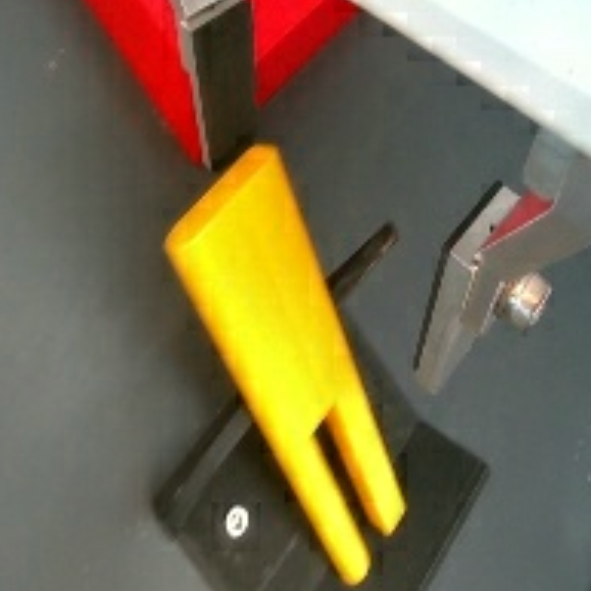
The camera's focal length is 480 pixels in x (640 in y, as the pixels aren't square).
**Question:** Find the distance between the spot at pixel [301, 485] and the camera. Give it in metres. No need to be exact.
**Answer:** roughly 0.18 metres

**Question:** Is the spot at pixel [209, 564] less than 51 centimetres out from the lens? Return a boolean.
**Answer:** true

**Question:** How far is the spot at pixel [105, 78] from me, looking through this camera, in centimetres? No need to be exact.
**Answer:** roughly 24 centimetres

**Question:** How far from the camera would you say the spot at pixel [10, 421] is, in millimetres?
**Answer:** roughly 202 millimetres

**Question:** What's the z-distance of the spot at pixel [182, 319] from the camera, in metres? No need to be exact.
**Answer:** roughly 0.23 metres

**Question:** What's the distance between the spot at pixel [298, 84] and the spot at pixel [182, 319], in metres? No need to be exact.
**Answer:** roughly 0.12 metres

